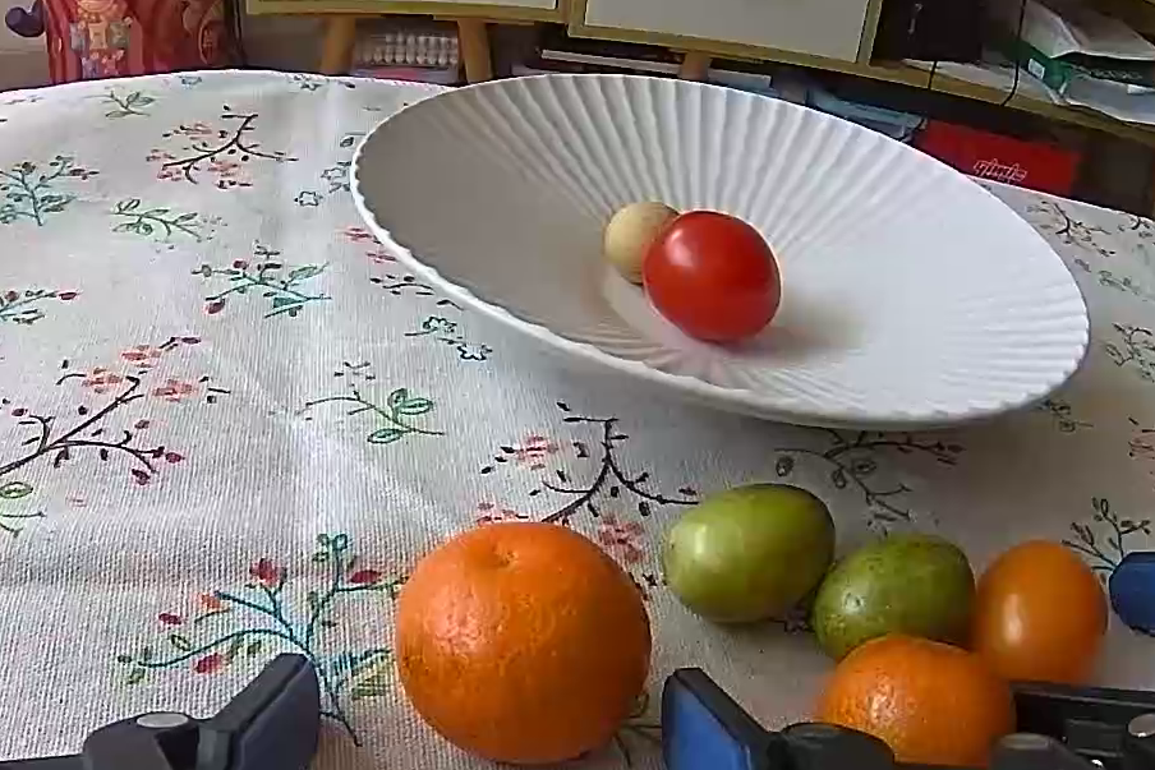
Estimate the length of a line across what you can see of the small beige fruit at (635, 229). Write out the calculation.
Actual size ≈ 2.3 cm
Edge pixels: (614, 269), (651, 200)
Apparent size = √((651 − 614)² + (269 − 200)²) = 78 px
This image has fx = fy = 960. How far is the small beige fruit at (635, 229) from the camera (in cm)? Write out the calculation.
Depth = focal length × actual size ÷ apparent size = 960 × 2.3 ÷ 78 = 28.3 cm
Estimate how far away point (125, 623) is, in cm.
16.8
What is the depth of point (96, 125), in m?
0.33
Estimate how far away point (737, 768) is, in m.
0.10
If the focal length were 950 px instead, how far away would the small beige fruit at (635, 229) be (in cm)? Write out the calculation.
Depth = focal length × actual size ÷ apparent size = 950 × 2.3 ÷ 78 = 28.0 cm
